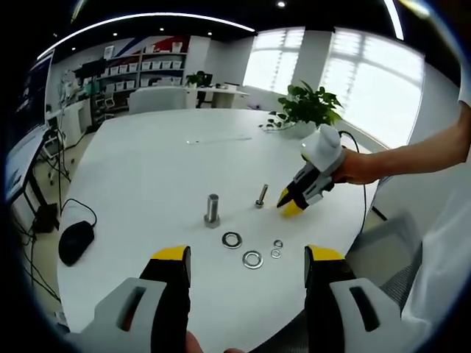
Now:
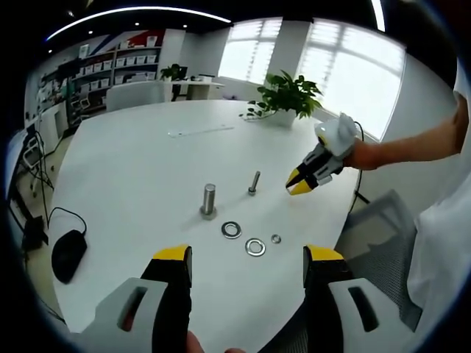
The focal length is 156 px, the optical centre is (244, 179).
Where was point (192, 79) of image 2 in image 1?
[217, 86]
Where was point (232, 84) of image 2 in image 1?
[256, 94]
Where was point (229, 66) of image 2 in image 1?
[254, 75]
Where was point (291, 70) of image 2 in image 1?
[314, 82]
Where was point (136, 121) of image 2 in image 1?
[156, 126]
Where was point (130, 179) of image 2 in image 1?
[144, 182]
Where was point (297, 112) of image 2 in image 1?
[317, 125]
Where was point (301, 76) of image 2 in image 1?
[322, 88]
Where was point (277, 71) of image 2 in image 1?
[298, 82]
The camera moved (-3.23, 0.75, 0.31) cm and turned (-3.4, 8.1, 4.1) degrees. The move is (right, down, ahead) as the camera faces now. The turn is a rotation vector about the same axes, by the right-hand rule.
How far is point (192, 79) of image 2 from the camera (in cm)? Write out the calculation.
In image 1: (217, 86)
Lens distortion: too large to triangulate
Estimated depth ≈ 303.8 cm
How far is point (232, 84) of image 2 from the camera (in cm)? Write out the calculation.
In image 1: (256, 94)
Lens distortion: too large to triangulate
Estimated depth ≈ 329.6 cm
